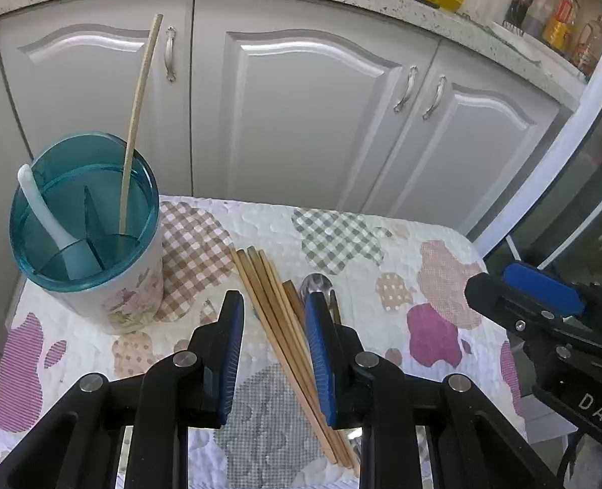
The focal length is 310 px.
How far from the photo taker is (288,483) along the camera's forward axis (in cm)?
20.4

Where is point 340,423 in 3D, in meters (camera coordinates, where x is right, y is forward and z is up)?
(0.011, 0.070, -0.046)

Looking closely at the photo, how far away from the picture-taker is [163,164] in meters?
0.642

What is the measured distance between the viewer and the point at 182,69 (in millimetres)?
462

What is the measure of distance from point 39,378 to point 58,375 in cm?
2.3

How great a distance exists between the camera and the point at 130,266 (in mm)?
171

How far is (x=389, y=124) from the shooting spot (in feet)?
1.985

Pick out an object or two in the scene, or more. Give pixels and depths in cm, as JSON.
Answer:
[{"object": "white spoon", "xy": [42, 212], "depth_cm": 17.5}, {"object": "teal-rimmed floral utensil holder", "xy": [91, 246], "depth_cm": 18.8}]

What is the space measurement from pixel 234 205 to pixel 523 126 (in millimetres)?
740

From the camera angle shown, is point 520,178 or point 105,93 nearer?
point 105,93

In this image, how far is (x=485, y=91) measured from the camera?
1.739 ft

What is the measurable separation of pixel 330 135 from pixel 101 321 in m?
0.558

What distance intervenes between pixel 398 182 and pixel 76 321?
73.3cm

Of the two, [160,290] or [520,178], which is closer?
[160,290]

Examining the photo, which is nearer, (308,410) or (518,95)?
(308,410)

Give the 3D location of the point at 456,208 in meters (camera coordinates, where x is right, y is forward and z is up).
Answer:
(0.476, 0.858, 0.104)

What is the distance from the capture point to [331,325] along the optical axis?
0.098 m

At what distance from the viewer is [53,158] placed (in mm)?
180
